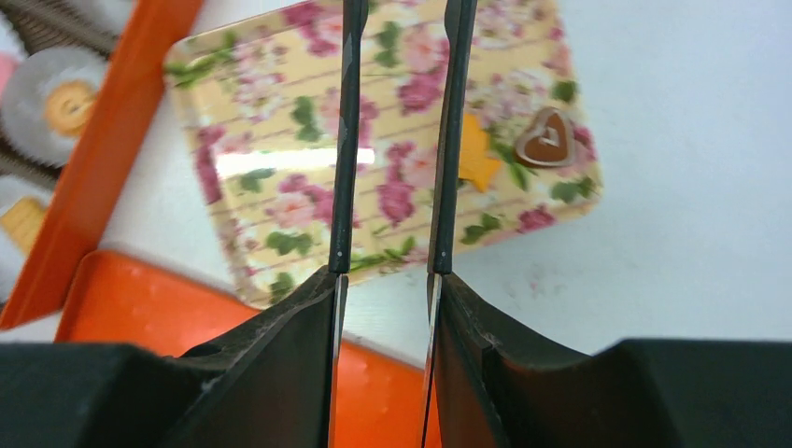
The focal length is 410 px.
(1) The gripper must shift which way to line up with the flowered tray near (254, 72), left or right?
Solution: left
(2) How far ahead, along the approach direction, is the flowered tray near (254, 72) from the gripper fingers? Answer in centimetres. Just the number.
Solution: 21.1
